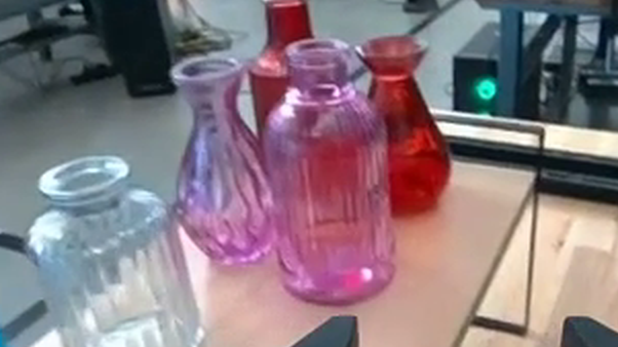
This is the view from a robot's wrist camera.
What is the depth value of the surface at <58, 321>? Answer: 1.0 feet
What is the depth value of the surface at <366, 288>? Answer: 1.1 feet
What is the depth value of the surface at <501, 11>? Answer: 5.6 feet
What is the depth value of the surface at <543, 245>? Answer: 2.0 feet
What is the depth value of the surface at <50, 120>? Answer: 11.6 feet
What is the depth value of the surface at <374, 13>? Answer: 14.4 feet
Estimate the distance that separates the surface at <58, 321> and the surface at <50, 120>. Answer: 11.3 feet
